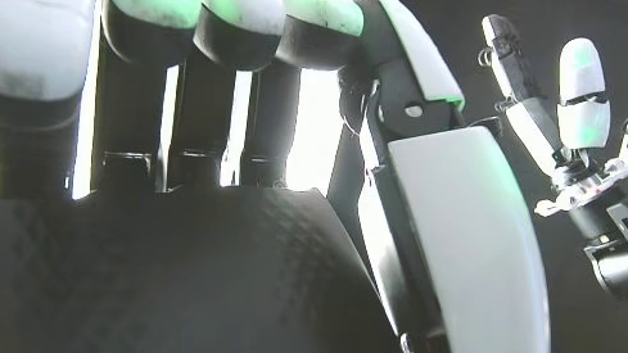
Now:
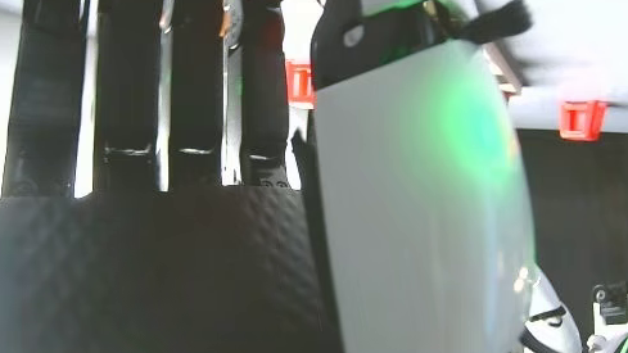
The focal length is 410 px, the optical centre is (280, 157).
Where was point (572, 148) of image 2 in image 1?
out of view
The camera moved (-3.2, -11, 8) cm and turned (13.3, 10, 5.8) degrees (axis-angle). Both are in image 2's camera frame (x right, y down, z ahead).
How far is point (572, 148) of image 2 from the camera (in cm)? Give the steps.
Match in image 1: out of view, so can't triangulate
Depth ≈ 67.1 cm
